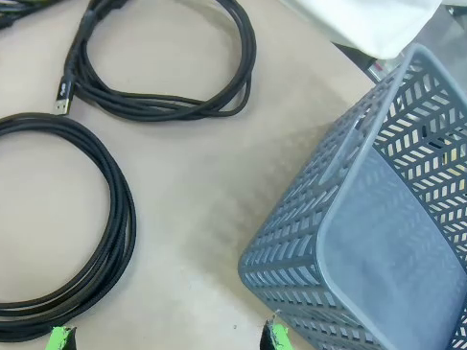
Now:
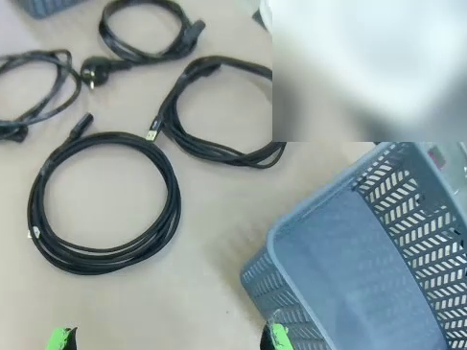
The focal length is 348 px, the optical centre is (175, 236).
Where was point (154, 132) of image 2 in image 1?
[66, 101]
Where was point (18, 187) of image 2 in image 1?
out of view
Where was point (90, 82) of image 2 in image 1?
out of view
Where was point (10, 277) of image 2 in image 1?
out of view
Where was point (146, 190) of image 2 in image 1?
[75, 190]
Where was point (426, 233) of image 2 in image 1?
[443, 163]
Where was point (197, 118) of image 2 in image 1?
[119, 66]
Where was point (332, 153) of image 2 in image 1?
[306, 78]
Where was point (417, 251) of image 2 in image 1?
[431, 184]
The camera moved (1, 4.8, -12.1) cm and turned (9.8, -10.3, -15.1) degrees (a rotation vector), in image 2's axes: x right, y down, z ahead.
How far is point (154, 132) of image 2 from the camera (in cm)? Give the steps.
Same point in image 1: (66, 101)
Lens distortion: too large to triangulate
Estimated depth ≈ 39.1 cm
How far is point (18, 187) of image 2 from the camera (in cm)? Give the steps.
Same point in image 1: out of view, so can't triangulate
Estimated depth ≈ 37.4 cm
